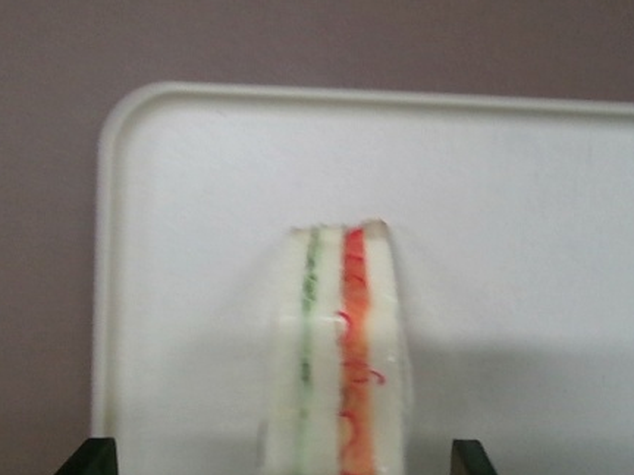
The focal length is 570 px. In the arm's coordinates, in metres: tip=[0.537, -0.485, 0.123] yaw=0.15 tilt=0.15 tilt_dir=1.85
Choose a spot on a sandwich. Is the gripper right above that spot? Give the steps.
Sandwich: at (336, 390)
Where the gripper would land: (296, 419)
Error right in the picture ≈ 0.014 m
Error up in the picture ≈ 0.009 m
Picture right, in the arm's axes = (cos(yaw), sin(yaw)) = (cos(0.15), sin(0.15)) = (0.989, 0.149)
Picture up, in the arm's axes = (-sin(yaw), cos(yaw)) = (-0.149, 0.989)
Move = error right × picture right + error up × picture up = 0.014 × (0.989, 0.149) + 0.009 × (-0.149, 0.989) = (0.013, 0.011) m
New position = tip + move = (0.537, -0.485) + (0.013, 0.011) = (0.550, -0.474) m
Distance to move = √(0.013² + 0.011²) = 0.017 m
Lined up (within 0.02 m)? 0.017 < 0.02, so yes
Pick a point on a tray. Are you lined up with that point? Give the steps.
Tray: at (592, 227)
Where the gripper would land: (296, 419)
Error right in the picture ≈ 0.136 m
Error up in the picture ≈ 0.068 m
Picture right, in the arm's axes = (cos(yaw), sin(yaw)) = (cos(0.15), sin(0.15)) = (0.989, 0.149)
Picture up, in the arm's axes = (-sin(yaw), cos(yaw)) = (-0.149, 0.989)
Move = error right × picture right + error up × picture up = 0.136 × (0.989, 0.149) + 0.068 × (-0.149, 0.989) = (0.124, 0.088) m
New position = tip + move = (0.537, -0.485) + (0.124, 0.088) = (0.661, -0.397) m
Distance to move = √(0.124² + 0.088²) = 0.152 m
Lined up (within 0.02 m)? 0.152 ≥ 0.02, so no
